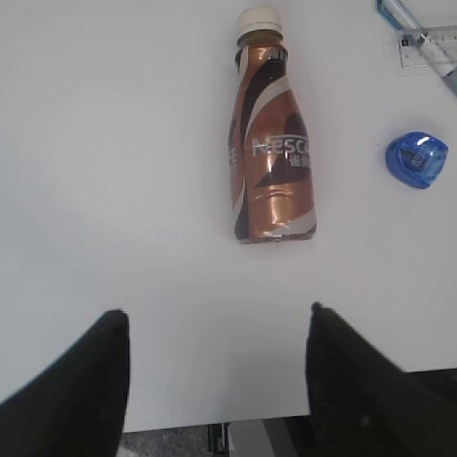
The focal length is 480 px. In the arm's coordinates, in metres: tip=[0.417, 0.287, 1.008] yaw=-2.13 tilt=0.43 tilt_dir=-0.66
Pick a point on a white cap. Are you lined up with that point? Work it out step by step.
White cap: pixel (258, 18)
Going straight down, the gripper lands at: (200, 277)
Error right in the image ≈ 0.038 m
Error up in the image ≈ 0.182 m
Image right, in the arm's axes = (cos(yaw), sin(yaw)) = (cos(-2.13), sin(-2.13)) = (-0.531, -0.848)
Image up, in the arm's axes = (-sin(yaw), cos(yaw)) = (0.848, -0.531)
Move = error right * image right + error up * image up = 0.038 * (-0.531, -0.848) + 0.182 * (0.848, -0.531) = (0.134, -0.129) m
New position = tip + move = (0.417, 0.287) + (0.134, -0.129) = (0.551, 0.158) m
Length of the move = sqrt(0.134^2 + (-0.129)^2) = 0.186 m
Lined up (within 0.02 m)? 0.186 >= 0.02, so no
